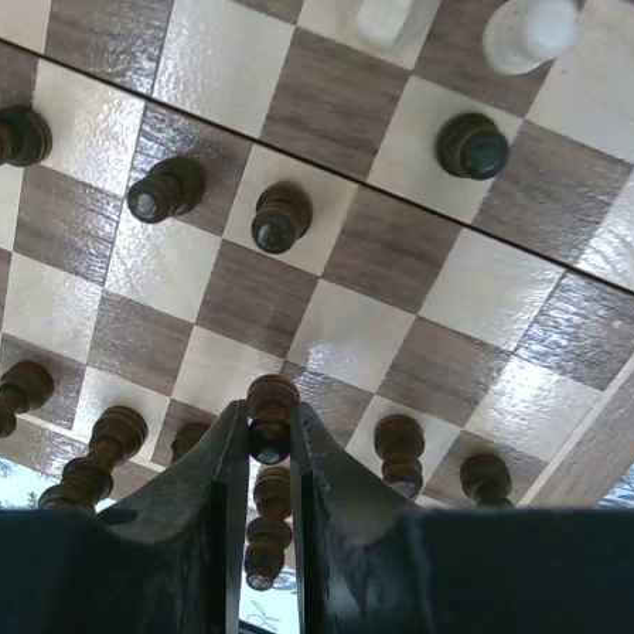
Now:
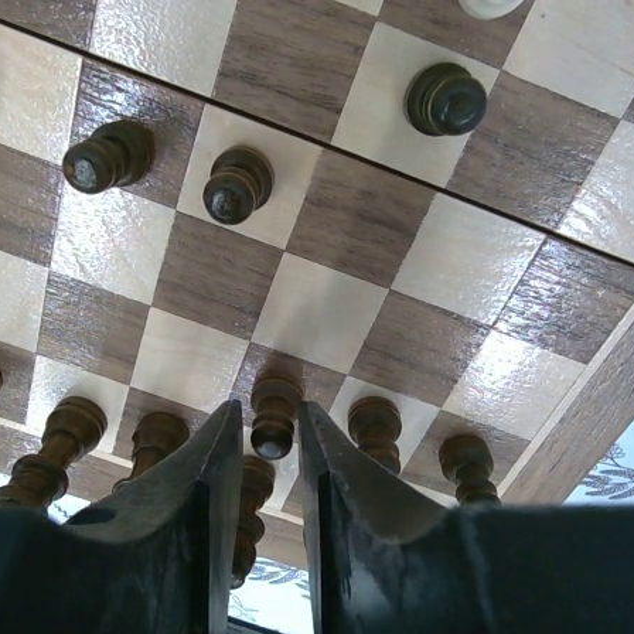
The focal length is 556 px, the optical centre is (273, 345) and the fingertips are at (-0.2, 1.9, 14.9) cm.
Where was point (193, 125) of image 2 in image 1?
[241, 162]
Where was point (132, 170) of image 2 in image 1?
[185, 202]
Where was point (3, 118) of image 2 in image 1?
[71, 153]
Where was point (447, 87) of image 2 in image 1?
[474, 138]
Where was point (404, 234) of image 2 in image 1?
[431, 265]
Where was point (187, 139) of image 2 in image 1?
[235, 175]
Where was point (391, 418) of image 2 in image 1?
[415, 435]
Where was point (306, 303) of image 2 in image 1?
[338, 326]
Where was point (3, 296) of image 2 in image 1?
[59, 311]
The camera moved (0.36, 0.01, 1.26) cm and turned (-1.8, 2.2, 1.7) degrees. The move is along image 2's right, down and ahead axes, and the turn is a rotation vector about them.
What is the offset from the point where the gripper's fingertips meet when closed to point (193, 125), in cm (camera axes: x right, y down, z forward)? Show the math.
Match in image 1: (241, 162)
Lens distortion: small
With the camera's turn undone = (241, 162) rotated by (1.8, -2.2, -1.7) degrees = (213, 143)
Disparity in x = 213 - 193 = 20 px
Pixels from centre = 213 - 273 = -60 px
Depth = (focal length · move right - pixels from centre · move ahead) / disparity = (556 · 0.36 - (-60) · 1.26) / 20 = (200.16 - (-75.6)) / 20 = 275.76 / 20 = 13.8 cm
Right of the camera = (x - centre x) · depth / focal length = (193 - 273) · 13.8 / 556 = -2.0 cm
Down from the camera = (y - centre y) · depth / focal length = (125 - 345) · 13.8 / 556 = -5.5 cm
Offset = (right, down, depth) - fingertips = (-2.0, -5.5, 13.8) - (-0.2, 1.9, 14.9) = (-1.8, -7.4, -1.1) cm
Between the fingers? no
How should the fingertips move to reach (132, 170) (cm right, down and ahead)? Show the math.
Match in image 1: (185, 202)
Lens distortion: small
With the camera's turn undone = (185, 202) rotated by (1.8, -2.2, -1.7) degrees = (158, 185)
Disparity in x = 158 - 132 = 26 px
Pixels from centre = 158 - 273 = -115 px
Depth = (focal length · move right - pixels from centre · move ahead) / disparity = (556 · 0.36 - (-115) · 1.26) / 26 = (200.16 - (-144.9)) / 26 = 345.06 / 26 = 13.3 cm
Right of the camera = (x - centre x) · depth / focal length = (132 - 273) · 13.3 / 556 = -3.4 cm
Down from the camera = (y - centre y) · depth / focal length = (170 - 345) · 13.3 / 556 = -4.2 cm
Offset = (right, down, depth) - fingertips = (-3.4, -4.2, 13.3) - (-0.2, 1.9, 14.9) = (-3.2, -6.1, -1.6) cm
Between the fingers? no
